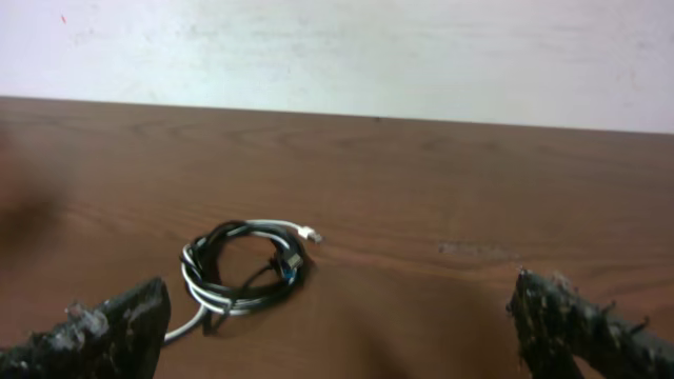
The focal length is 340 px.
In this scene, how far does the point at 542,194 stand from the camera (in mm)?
421

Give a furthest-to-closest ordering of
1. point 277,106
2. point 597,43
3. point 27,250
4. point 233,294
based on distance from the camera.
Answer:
point 277,106, point 597,43, point 27,250, point 233,294

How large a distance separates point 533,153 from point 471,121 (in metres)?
0.122

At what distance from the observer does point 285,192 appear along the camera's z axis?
1.474ft

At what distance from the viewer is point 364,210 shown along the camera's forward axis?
413 millimetres

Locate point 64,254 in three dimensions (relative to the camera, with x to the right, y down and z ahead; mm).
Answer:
(-299, 74, 377)

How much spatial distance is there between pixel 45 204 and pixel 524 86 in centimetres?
71.5

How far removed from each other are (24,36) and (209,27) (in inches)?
16.54

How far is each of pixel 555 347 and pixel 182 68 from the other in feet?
2.353

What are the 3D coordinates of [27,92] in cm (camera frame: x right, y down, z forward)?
(-69.6, -21.8, 77.1)

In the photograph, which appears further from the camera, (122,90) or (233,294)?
(122,90)

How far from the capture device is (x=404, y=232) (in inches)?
14.95

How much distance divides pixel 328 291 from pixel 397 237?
0.331 ft

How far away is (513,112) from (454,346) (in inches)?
17.02

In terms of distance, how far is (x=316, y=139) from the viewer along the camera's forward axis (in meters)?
0.560

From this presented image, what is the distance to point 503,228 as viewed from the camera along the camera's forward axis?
377 mm

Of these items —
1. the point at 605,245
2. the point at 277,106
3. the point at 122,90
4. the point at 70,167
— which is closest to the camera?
the point at 605,245

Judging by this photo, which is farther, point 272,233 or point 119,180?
point 119,180

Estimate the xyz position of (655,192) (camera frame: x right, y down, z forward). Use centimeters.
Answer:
(39.4, 0.5, 41.5)

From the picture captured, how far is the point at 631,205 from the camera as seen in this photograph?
15.67 inches

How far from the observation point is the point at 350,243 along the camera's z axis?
37.0 cm

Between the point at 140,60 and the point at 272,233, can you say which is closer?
the point at 272,233

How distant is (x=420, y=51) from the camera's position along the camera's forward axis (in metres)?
0.539
